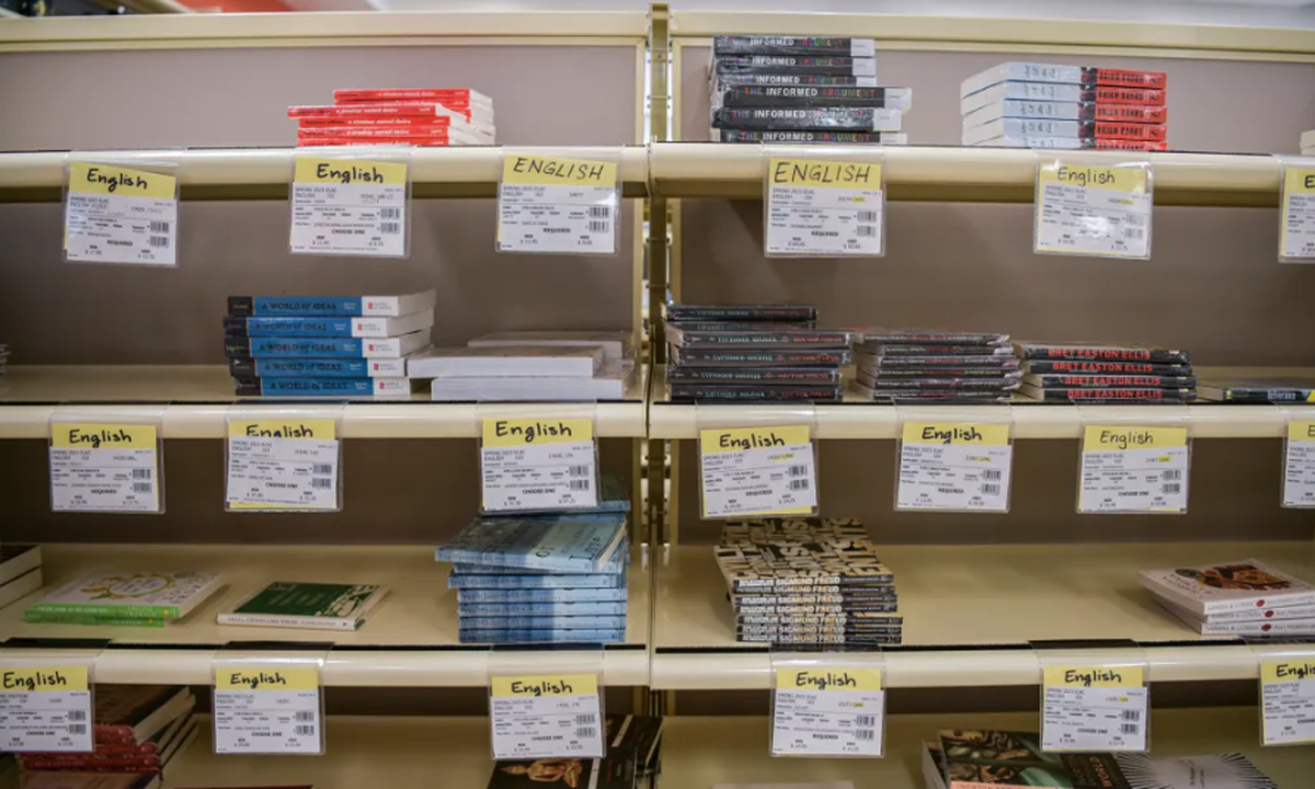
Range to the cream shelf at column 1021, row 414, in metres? 1.204 m, roughly.
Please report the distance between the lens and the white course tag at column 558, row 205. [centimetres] Approximately 114.6 cm.
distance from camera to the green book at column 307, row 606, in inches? Looks like 51.5 in.
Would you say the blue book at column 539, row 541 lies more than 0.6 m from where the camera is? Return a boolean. true
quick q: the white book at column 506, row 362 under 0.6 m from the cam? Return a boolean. false
